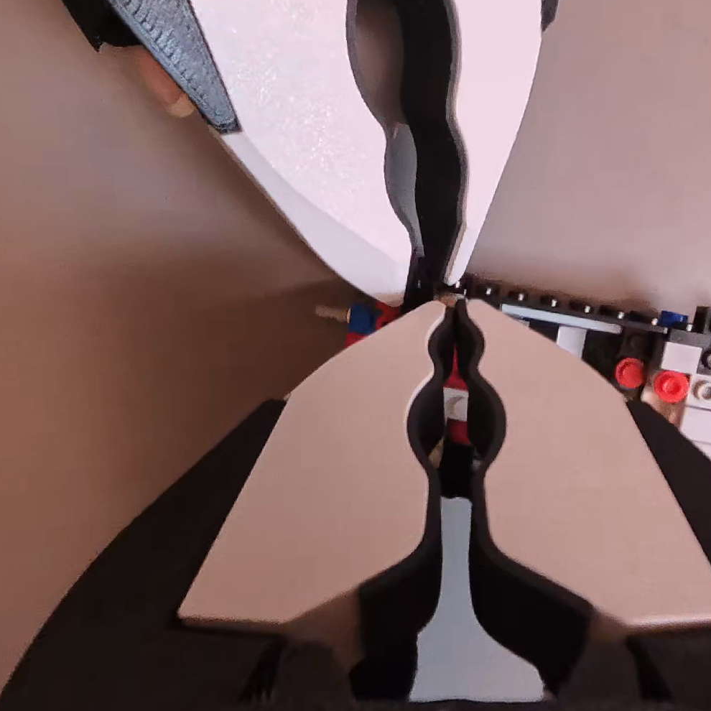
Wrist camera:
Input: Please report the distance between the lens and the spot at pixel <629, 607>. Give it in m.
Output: Around 0.06 m
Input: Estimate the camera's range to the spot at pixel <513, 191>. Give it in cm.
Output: Around 15 cm
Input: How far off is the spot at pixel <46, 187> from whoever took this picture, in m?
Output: Around 0.19 m
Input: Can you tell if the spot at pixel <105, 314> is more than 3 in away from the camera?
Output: Yep
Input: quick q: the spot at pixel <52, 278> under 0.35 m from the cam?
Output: Yep
